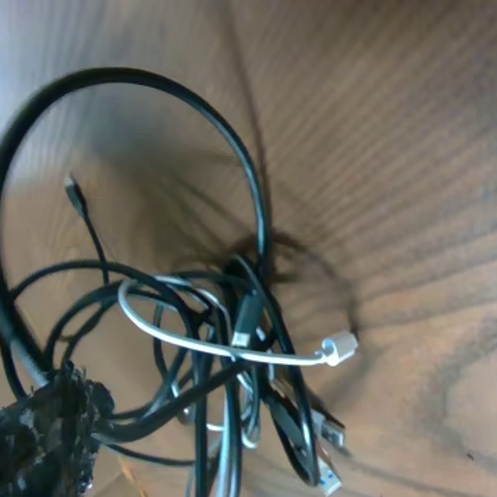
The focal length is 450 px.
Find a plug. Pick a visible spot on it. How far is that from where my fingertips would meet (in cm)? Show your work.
Where the fingertips would meet: at (290, 414), depth ≈ 9.5 cm
Plug: at (340, 345), depth ≈ 18.5 cm
Forward = object depth − fingertip depth = 18.5 − 9.5 = 9.0 cm
Right of the fingertips ≈ 2.0 cm
Down from the fingertips ≈ 0.5 cm
Distance = √(forward² + right² + down²) = √(9.0² + 2.0² + 0.5²) = 9.2 cm
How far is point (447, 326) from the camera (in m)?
0.153
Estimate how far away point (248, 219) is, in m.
0.205
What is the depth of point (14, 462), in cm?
7.7
